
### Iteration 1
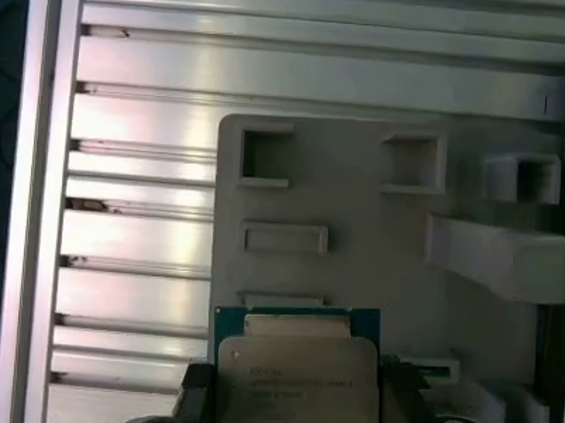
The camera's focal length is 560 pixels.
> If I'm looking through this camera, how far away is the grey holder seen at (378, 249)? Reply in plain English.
From the lens, the grey holder seen at (378, 249) is about 373 millimetres away.
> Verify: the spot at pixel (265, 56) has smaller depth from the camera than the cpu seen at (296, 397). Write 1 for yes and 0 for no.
0
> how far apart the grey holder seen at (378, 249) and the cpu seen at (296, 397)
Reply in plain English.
The distance of the grey holder seen at (378, 249) from the cpu seen at (296, 397) is about 233 millimetres.

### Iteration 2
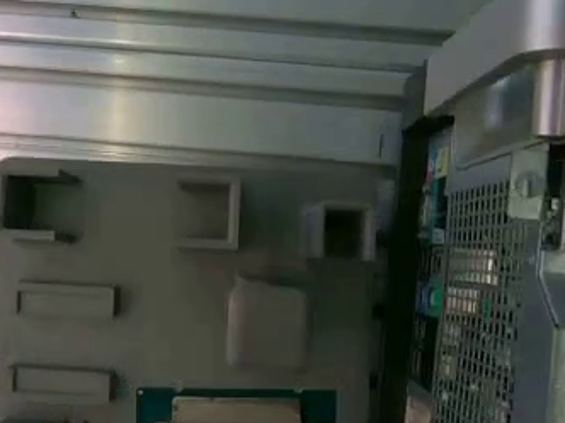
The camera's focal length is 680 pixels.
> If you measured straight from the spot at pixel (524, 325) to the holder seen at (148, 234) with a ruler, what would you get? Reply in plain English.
The actual distance between the spot at pixel (524, 325) and the holder seen at (148, 234) is close to 205 millimetres.
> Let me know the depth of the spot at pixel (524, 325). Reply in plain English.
The camera sees the spot at pixel (524, 325) at a depth of 245 millimetres.
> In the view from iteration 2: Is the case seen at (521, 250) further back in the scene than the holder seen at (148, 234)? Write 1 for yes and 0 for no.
0

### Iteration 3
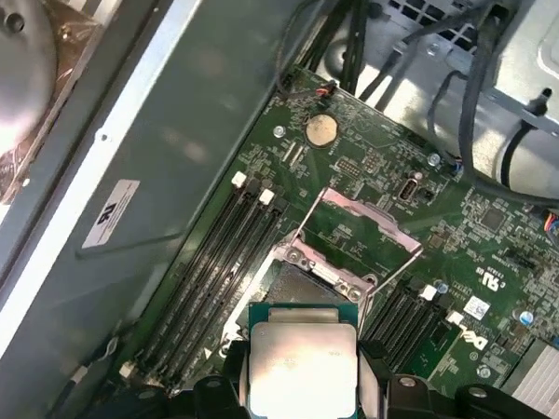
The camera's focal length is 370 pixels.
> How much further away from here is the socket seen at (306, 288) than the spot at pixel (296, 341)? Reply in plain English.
The distance from the camera to the socket seen at (306, 288) minus the distance to the spot at pixel (296, 341) comes out to 96 millimetres.
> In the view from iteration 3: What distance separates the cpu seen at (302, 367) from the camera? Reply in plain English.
The cpu seen at (302, 367) is at a depth of 147 millimetres.

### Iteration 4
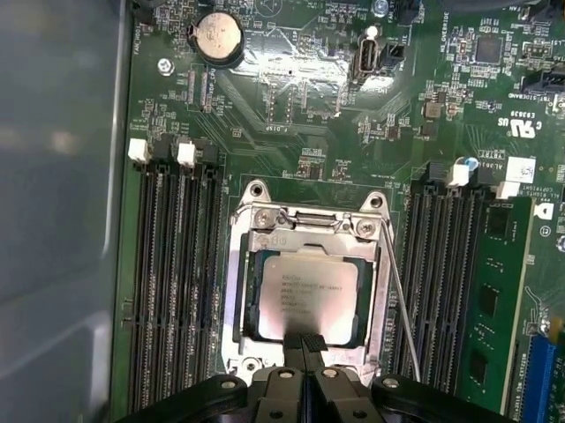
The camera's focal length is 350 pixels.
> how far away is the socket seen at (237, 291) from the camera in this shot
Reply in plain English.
Along the camera's viewing axis, the socket seen at (237, 291) is 166 millimetres out.
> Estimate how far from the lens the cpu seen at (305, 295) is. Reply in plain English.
From the viewpoint of this photo, the cpu seen at (305, 295) is 161 millimetres away.
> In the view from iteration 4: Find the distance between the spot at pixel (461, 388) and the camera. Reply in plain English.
The camera sees the spot at pixel (461, 388) at a depth of 166 millimetres.
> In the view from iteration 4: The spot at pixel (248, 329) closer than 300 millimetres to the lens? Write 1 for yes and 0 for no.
1
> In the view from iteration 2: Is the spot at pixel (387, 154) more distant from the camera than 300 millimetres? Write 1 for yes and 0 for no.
1
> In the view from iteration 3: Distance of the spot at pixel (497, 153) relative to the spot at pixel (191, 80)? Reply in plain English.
The distance from the spot at pixel (191, 80) to the spot at pixel (497, 153) is 206 millimetres.
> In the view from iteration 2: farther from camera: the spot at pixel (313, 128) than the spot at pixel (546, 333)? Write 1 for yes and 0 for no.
1
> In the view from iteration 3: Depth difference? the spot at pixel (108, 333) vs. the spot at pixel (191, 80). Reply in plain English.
The front-to-back separation from the spot at pixel (191, 80) back to the spot at pixel (108, 333) is 86 millimetres.
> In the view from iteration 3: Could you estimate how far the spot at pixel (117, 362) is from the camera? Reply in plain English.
The depth of the spot at pixel (117, 362) is 262 millimetres.
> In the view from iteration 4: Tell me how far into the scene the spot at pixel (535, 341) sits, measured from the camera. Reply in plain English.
The spot at pixel (535, 341) has a depth from the camera of 169 millimetres.
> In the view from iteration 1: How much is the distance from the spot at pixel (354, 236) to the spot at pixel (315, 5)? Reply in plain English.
A string stretched from the spot at pixel (354, 236) to the spot at pixel (315, 5) would measure 157 millimetres.
